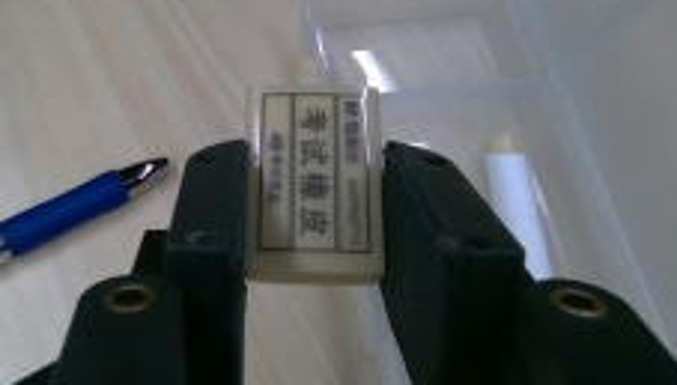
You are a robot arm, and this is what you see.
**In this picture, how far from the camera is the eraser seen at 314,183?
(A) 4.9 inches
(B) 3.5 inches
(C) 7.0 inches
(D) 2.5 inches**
(B)

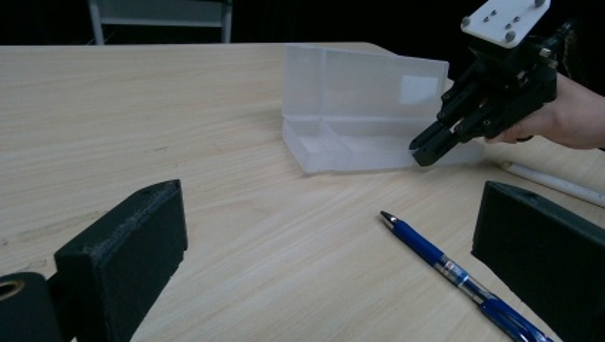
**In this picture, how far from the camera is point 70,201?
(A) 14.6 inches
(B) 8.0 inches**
(B)

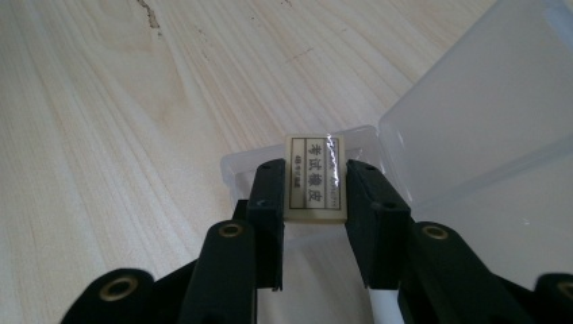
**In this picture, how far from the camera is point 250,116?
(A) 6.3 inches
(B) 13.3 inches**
(A)

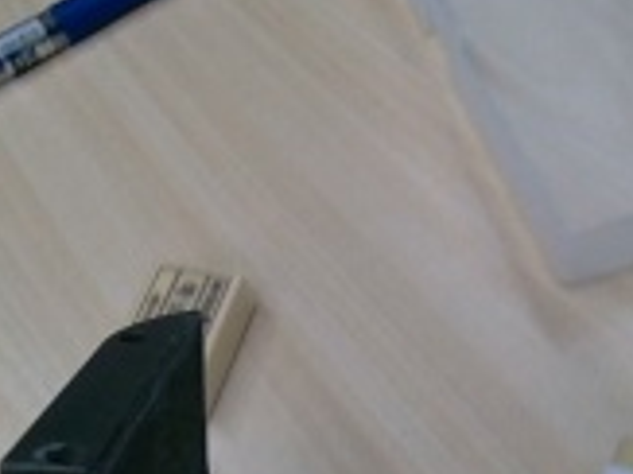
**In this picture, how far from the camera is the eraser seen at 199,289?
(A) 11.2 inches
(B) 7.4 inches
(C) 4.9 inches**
(B)

